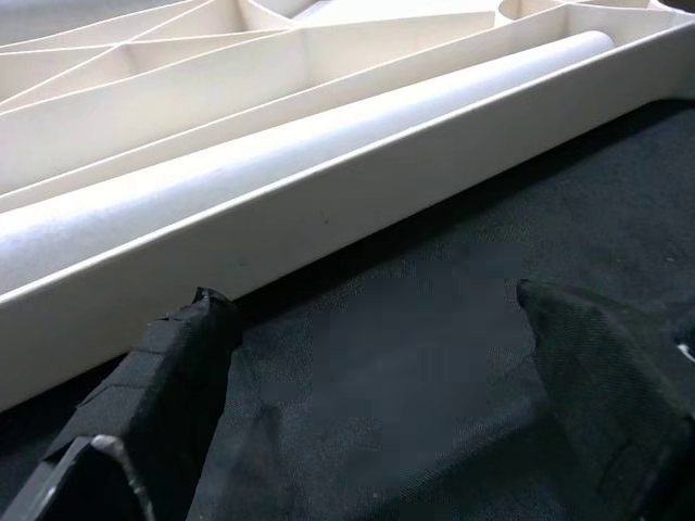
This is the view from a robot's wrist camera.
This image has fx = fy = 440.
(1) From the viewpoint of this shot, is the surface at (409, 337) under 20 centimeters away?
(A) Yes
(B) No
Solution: (A)
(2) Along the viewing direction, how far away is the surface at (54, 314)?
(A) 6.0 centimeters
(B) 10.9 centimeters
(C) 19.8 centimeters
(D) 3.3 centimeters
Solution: (B)
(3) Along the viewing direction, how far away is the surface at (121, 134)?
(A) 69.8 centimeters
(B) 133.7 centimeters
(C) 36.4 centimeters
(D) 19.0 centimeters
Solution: (D)
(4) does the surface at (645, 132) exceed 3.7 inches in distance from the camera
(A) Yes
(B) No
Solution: (A)
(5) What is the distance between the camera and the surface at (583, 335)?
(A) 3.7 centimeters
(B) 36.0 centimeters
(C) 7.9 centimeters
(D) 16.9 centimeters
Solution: (C)
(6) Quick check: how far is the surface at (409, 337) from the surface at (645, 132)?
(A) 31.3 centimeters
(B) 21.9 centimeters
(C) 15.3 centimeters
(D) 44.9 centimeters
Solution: (C)
